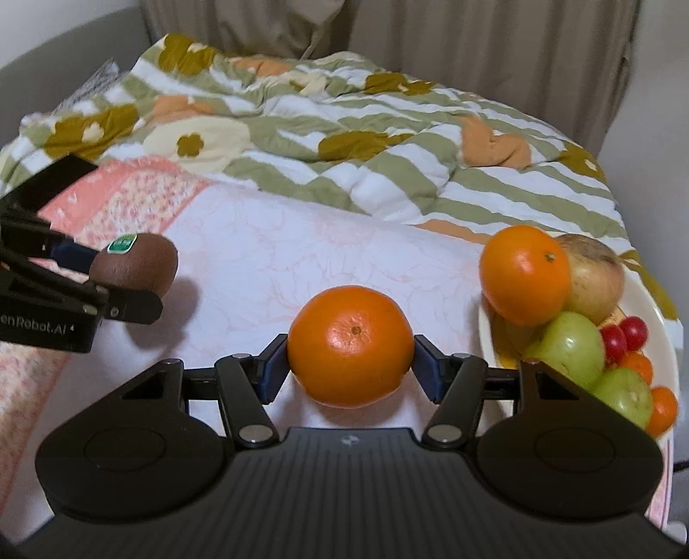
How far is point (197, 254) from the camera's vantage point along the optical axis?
0.23 meters

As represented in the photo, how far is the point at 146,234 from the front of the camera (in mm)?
168

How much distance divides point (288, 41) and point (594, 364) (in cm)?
140.5

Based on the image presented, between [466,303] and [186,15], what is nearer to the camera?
[466,303]

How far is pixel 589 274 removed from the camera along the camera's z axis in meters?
0.16

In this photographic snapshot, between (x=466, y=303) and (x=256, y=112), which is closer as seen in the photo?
(x=466, y=303)

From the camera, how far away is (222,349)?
18.8 cm

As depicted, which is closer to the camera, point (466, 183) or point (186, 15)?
point (466, 183)

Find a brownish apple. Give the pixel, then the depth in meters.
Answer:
[597, 277], 0.159 meters

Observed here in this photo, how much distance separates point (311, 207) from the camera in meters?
0.28

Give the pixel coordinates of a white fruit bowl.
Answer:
(650, 301)

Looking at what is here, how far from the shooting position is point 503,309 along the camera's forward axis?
15.9cm

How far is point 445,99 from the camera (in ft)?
2.88

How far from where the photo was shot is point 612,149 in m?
0.82

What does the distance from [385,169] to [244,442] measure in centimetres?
53.7

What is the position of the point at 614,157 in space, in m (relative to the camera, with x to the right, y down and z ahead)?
(0.960, -0.389, 0.815)

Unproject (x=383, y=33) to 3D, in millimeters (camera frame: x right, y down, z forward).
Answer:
(136, -914, 1026)

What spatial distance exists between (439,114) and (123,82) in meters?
1.04

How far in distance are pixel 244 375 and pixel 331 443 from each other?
39mm
